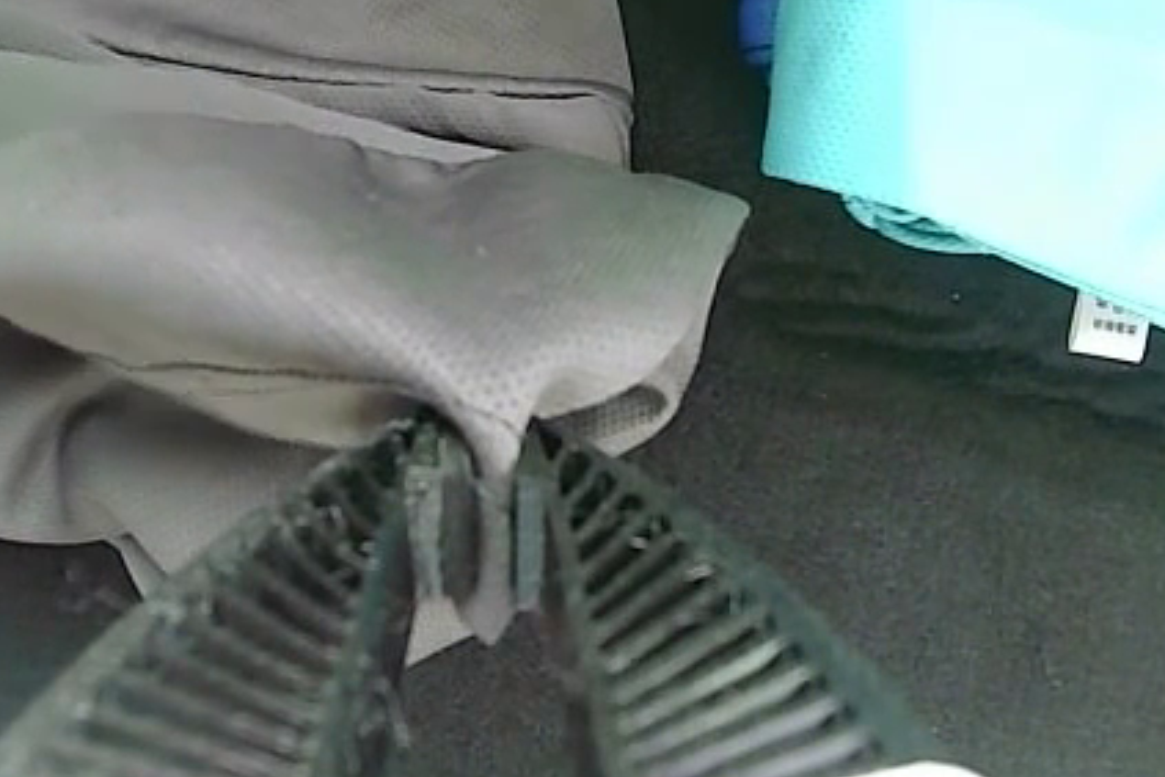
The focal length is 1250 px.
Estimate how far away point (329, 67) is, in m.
0.230
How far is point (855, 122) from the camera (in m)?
0.189
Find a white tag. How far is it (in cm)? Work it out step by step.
Position in the image: (1105, 332)
Opposite edges: (1071, 321), (1147, 336)
Apparent size = √((1147 - 1071)² + (336 - 321)²) = 77 px
Physical size ≈ 1.4 cm
Depth = focal length × physical size / apparent size = 1250 × 1.4 / 77 = 22.7 cm
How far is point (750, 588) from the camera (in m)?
0.100
